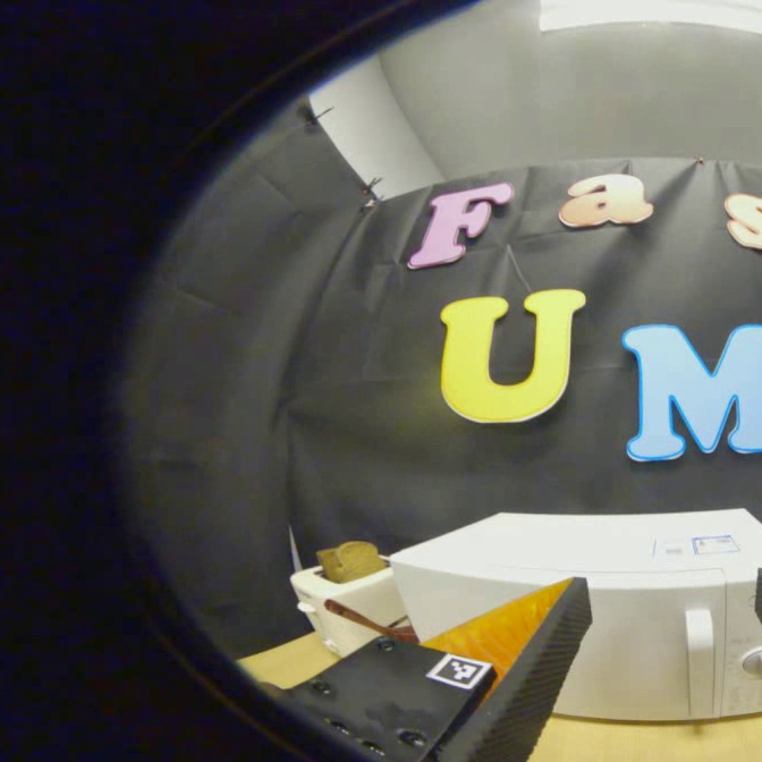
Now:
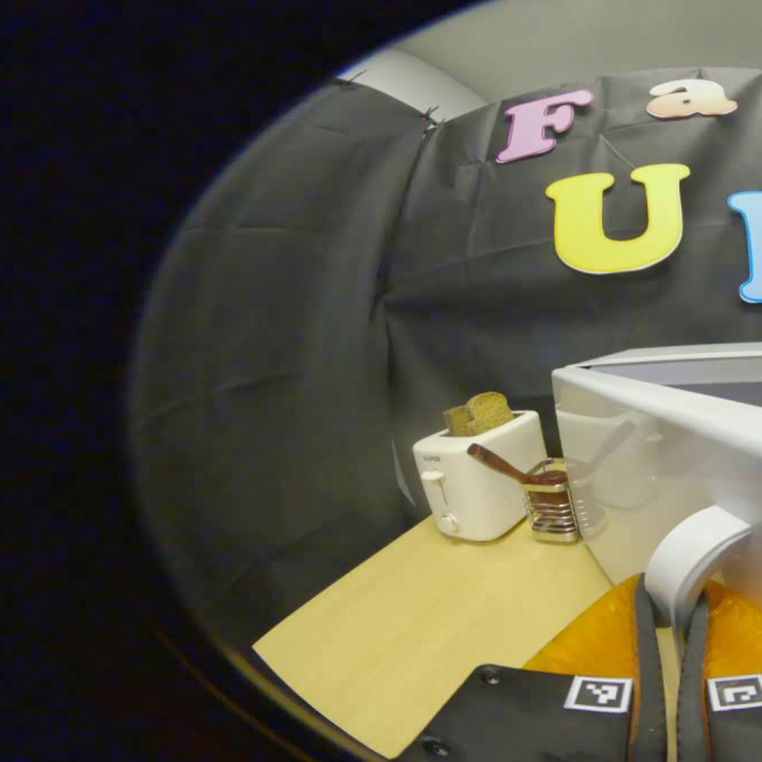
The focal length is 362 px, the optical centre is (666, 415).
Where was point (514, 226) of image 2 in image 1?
[409, 349]
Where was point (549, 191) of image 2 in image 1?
[444, 314]
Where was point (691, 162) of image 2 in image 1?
[591, 286]
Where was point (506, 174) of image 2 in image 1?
[413, 282]
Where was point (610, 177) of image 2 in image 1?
[504, 303]
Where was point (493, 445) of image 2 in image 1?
[352, 599]
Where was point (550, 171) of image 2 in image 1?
[452, 287]
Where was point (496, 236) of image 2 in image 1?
[391, 359]
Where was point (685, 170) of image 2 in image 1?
[581, 298]
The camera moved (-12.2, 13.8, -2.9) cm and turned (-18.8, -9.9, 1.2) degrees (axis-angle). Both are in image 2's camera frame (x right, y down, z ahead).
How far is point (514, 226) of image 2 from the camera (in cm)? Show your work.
Same point in image 1: (409, 349)
Lens distortion: too large to triangulate
Depth ≈ 73.0 cm
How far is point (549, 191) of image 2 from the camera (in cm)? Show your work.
Same point in image 1: (444, 314)
Lens distortion: too large to triangulate
Depth ≈ 71.6 cm
